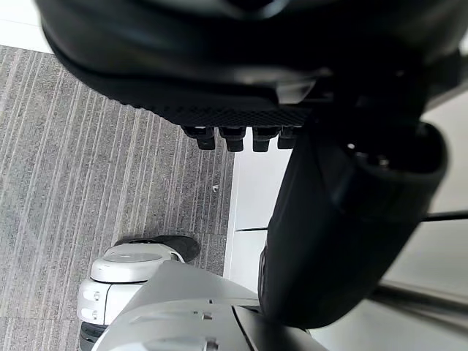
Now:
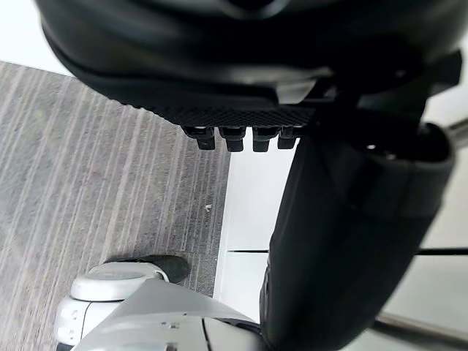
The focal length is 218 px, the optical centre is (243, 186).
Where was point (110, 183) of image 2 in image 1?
[116, 165]
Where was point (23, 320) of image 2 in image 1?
[43, 299]
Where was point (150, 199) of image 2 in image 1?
[156, 181]
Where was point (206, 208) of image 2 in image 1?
[213, 189]
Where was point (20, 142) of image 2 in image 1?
[24, 127]
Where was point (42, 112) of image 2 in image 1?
[43, 96]
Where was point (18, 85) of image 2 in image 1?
[18, 68]
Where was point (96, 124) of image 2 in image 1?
[98, 106]
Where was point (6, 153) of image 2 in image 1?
[12, 139]
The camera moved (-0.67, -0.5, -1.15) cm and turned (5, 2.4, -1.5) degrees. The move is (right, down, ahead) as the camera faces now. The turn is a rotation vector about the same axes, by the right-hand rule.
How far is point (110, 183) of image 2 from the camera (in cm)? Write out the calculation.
Same point in image 1: (116, 165)
Lens distortion: small
Without the rotation = (116, 165) rotated by (-5, -2.4, 1.5) degrees = (105, 180)
Shift in x = 105 - 110 = -5 px, too small to triangulate
Depth ≈ 56.6 cm
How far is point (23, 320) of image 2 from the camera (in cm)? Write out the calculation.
Same point in image 1: (43, 299)
Lens distortion: too large to triangulate
Depth ≈ 45.4 cm
